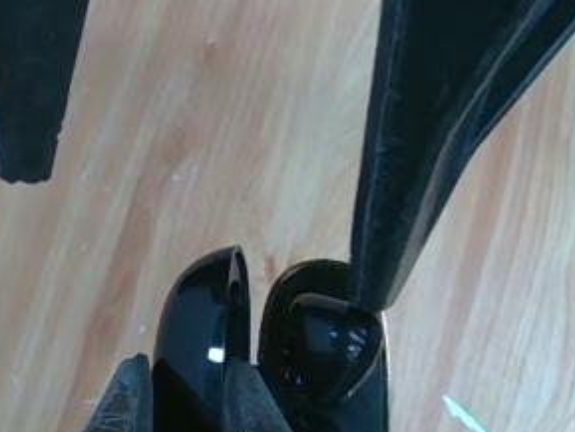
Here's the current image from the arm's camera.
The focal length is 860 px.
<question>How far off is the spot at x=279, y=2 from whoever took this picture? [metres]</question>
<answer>Roughly 0.412 metres from the viewpoint.</answer>
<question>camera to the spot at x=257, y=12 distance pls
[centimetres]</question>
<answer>It's 40.9 centimetres away.</answer>
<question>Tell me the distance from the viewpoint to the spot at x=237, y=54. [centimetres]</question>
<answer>Somewhere near 40.1 centimetres.</answer>
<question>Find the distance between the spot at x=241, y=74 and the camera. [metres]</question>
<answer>Roughly 0.398 metres from the viewpoint.</answer>
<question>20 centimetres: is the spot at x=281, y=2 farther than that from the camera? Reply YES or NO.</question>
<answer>YES.</answer>
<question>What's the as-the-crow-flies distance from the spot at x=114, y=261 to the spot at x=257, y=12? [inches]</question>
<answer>About 5.4 inches, straight-line.</answer>
